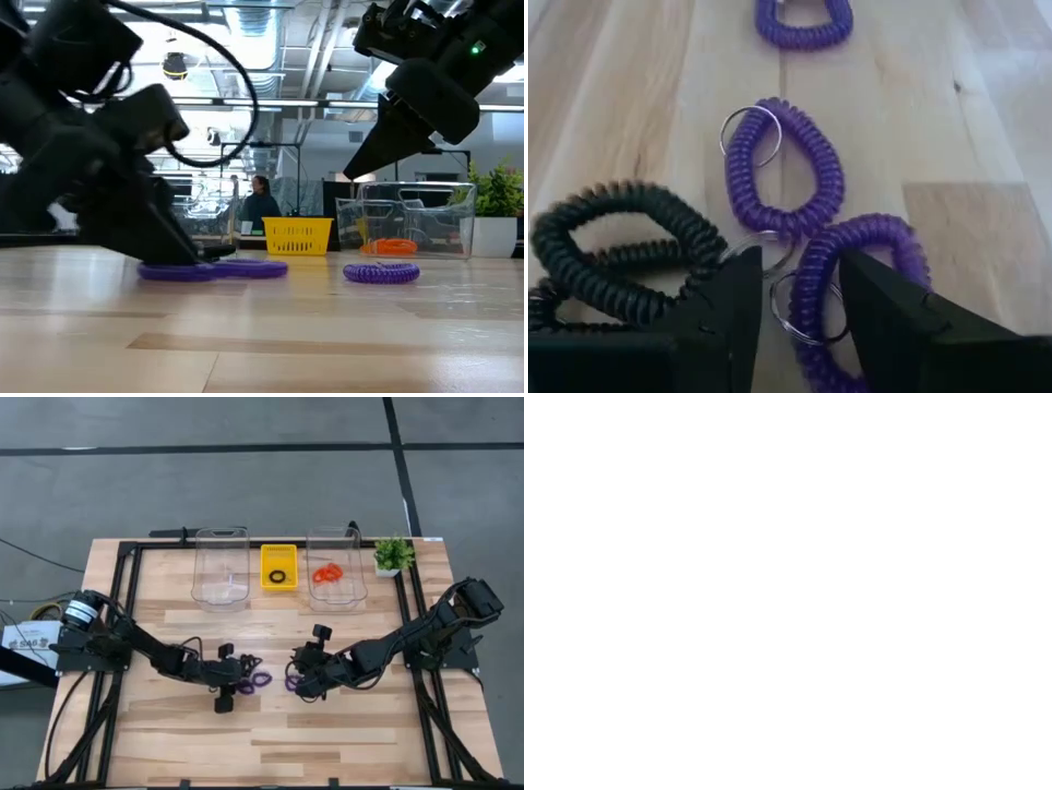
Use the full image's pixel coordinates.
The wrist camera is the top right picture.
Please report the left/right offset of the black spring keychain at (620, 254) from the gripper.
5.6 cm left

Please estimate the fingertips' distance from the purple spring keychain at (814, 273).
approximately 0.6 cm

